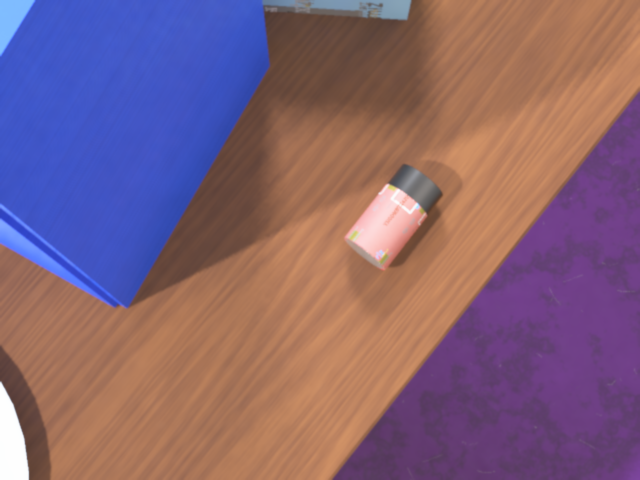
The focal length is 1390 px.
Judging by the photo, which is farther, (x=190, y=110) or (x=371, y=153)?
(x=371, y=153)

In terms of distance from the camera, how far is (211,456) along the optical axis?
0.875m

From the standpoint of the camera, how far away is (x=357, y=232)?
2.850ft

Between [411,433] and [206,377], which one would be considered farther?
[411,433]

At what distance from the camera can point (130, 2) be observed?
1.811 ft

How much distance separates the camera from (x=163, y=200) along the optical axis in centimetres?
81.8

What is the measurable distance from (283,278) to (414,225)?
9.2cm

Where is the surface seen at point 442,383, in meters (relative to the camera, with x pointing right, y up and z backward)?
(0.161, -0.188, -1.822)

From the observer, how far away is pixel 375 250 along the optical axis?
33.99 inches

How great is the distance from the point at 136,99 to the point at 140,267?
23.6 cm

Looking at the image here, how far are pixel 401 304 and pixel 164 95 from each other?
0.877ft

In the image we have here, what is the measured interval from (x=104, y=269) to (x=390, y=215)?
0.194m

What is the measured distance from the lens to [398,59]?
0.916 meters

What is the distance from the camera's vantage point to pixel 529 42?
918 mm

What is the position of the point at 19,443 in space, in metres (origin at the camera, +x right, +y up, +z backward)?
(-0.185, -0.125, -0.856)

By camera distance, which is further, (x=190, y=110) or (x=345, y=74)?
(x=345, y=74)

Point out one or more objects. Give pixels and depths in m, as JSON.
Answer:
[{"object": "battery", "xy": [394, 216], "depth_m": 0.866}]

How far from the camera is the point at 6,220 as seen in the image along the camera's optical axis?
573 millimetres
